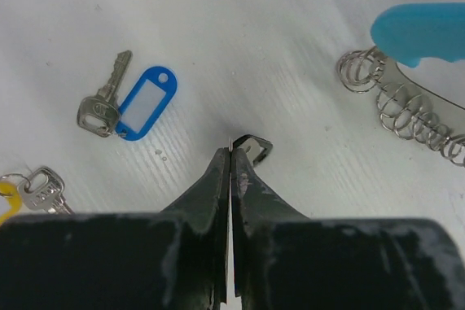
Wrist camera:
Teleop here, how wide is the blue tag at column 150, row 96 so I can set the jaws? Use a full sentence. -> The real-world width of the blue tag at column 150, row 96 is close to 2.2 centimeters.
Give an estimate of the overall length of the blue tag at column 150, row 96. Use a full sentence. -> The span of the blue tag at column 150, row 96 along its longest direction is 4.8 centimeters.
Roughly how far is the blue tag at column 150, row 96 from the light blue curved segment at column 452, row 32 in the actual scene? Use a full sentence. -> In the real scene, the blue tag at column 150, row 96 and the light blue curved segment at column 452, row 32 are separated by 14.8 centimeters, point to point.
